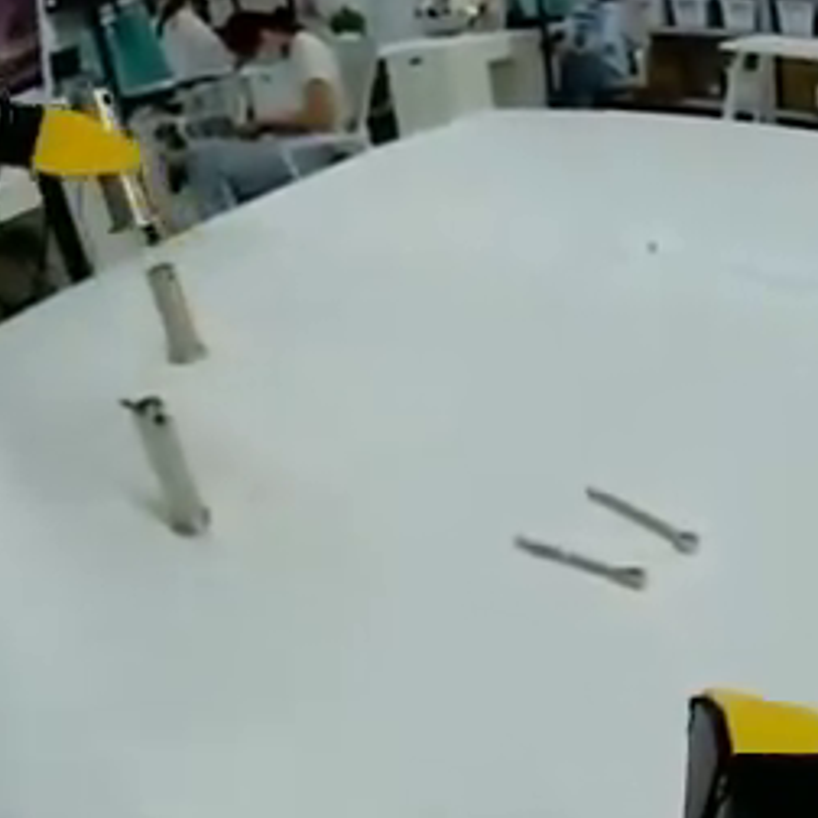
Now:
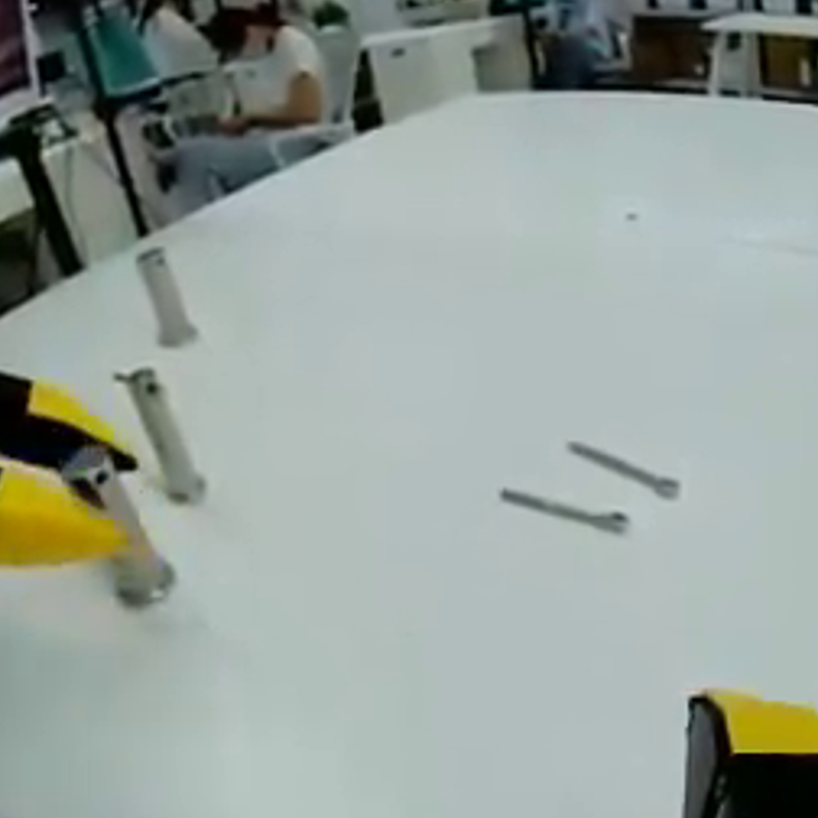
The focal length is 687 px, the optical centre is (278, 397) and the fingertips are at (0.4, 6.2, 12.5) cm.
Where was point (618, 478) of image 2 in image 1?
[636, 529]
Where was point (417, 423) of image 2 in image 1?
[430, 459]
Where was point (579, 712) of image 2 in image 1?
[588, 772]
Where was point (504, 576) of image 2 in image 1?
[517, 628]
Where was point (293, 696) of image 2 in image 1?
[299, 736]
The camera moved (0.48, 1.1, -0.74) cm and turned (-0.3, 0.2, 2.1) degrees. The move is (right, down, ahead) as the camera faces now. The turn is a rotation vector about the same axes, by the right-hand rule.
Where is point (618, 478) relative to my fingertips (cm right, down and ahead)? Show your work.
In image 1: (636, 529)
Lens distortion: too large to triangulate
Depth by eye: about 24.6 cm
Right of the camera: about 13.4 cm
Down from the camera: about 3.2 cm
Offset = (right, down, depth) - fingertips = (13.4, 3.2, 24.6) - (0.4, 6.2, 12.5) = (13.0, -3.0, 12.1) cm
Would closing now pinch that exact spot? no
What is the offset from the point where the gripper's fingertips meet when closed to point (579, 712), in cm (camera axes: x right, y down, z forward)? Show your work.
In image 1: (588, 772)
Lens distortion: too large to triangulate
Depth by eye: about 17.0 cm
Right of the camera: about 8.7 cm
Down from the camera: about 9.1 cm
Offset = (right, down, depth) - fingertips = (8.7, 9.1, 17.0) - (0.4, 6.2, 12.5) = (8.3, 2.9, 4.5) cm
Would closing now pinch that exact spot? no
